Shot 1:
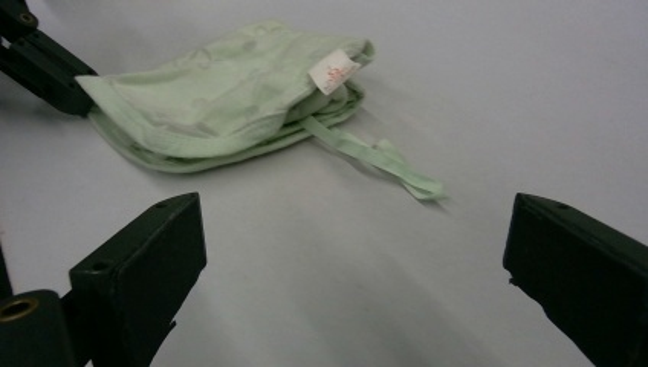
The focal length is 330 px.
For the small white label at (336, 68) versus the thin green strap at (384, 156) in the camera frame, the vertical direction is up.
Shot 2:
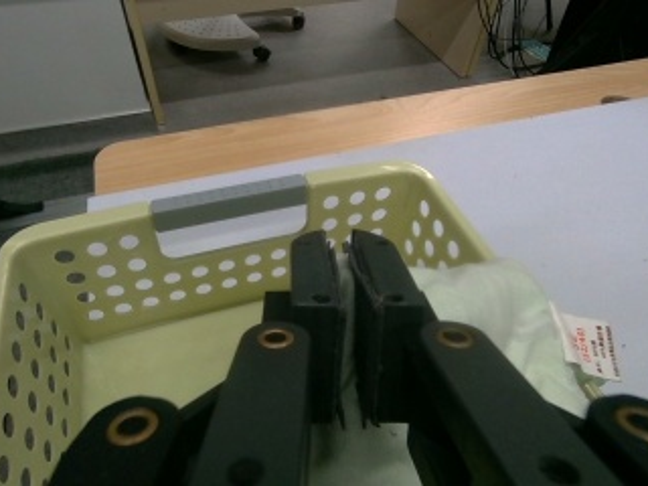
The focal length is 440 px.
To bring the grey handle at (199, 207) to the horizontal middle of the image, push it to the right.
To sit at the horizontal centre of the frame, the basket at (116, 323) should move right.
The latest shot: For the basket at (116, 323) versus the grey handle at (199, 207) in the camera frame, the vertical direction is down.
